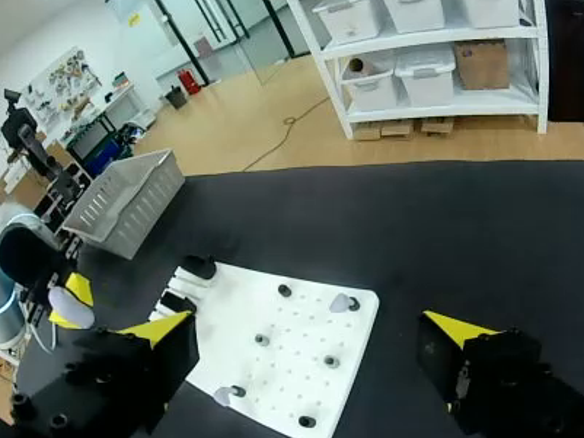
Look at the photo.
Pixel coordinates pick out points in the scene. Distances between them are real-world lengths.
Prompt: What is the distance between pixel (443, 92) and pixel (58, 194), measured point to point?
Response: The distance is about 2.59 meters.

Prompt: I need to know which is nearer the camera, pixel (58, 194) or pixel (185, 168).
Response: Closer: pixel (58, 194)

Prompt: Compute the depth of pixel (443, 92) in camera coordinates.
Response: Its depth is about 1.33 meters.

Prompt: Roughly how much farther back than pixel (185, 403) is pixel (85, 201)?
Response: 0.41 meters, approximately.

Prompt: which is nearer, pixel (363, 345) or pixel (82, 147)
Response: It looks like pixel (363, 345) is nearer.

